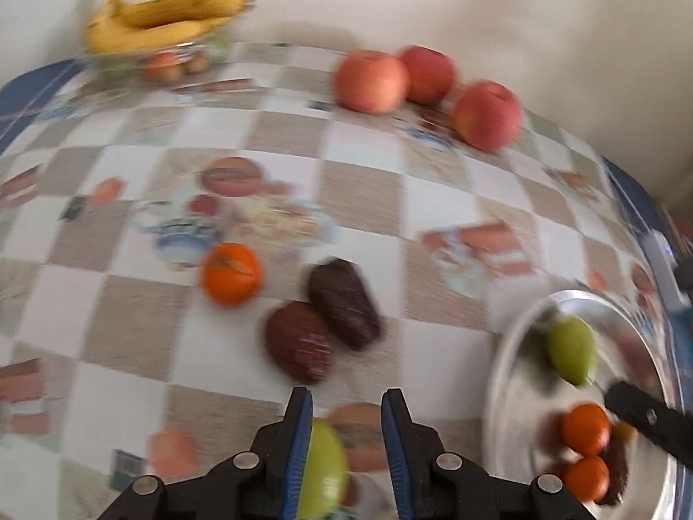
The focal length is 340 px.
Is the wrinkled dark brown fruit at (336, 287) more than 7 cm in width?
nope
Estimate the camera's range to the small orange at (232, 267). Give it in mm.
173 mm
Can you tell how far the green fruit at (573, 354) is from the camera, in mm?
195 mm
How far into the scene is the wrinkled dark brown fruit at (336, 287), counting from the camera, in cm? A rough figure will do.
18 cm
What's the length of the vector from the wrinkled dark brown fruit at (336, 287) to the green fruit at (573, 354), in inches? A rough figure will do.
7 in
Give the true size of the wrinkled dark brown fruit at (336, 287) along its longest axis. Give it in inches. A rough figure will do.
2 in
